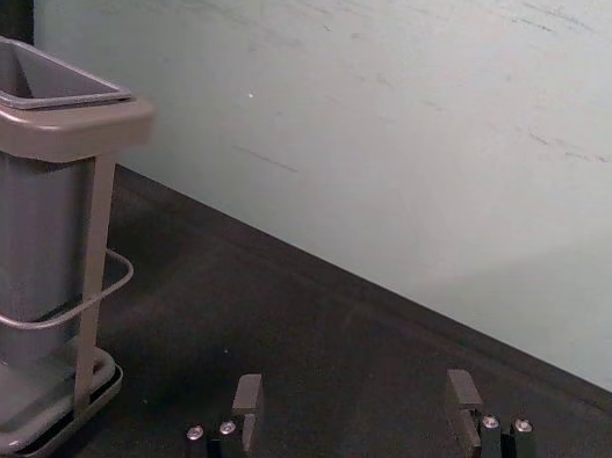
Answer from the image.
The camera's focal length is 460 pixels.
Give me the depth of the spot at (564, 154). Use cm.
Somewhere near 60.0 cm.
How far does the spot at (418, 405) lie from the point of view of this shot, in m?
That's 0.307 m.
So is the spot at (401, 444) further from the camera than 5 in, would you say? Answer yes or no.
Yes.
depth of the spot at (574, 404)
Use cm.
34.7 cm, roughly.
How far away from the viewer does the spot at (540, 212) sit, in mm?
Roughly 640 mm.
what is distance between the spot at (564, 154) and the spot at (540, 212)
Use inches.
Roughly 3.5 in in a straight line.
